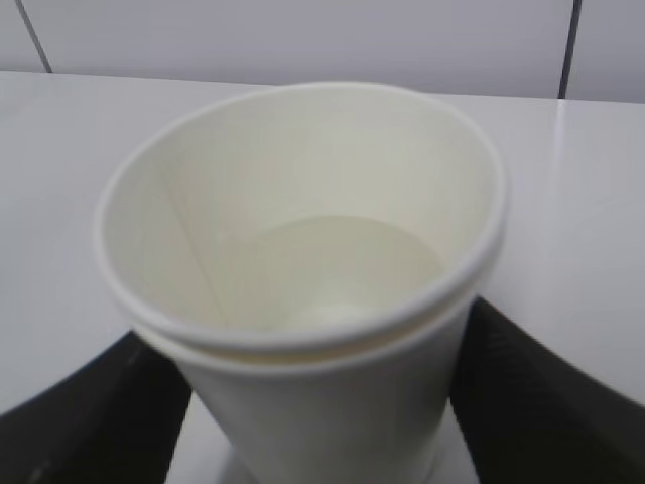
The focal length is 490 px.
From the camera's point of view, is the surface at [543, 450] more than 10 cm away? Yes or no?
No
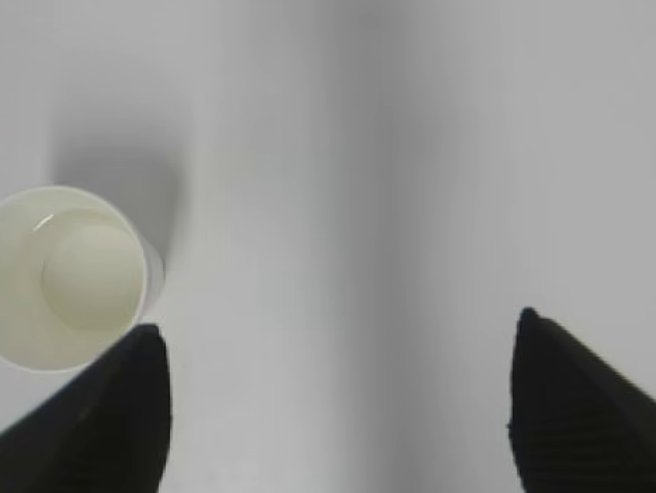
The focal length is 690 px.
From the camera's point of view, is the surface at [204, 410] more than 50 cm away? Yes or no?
No
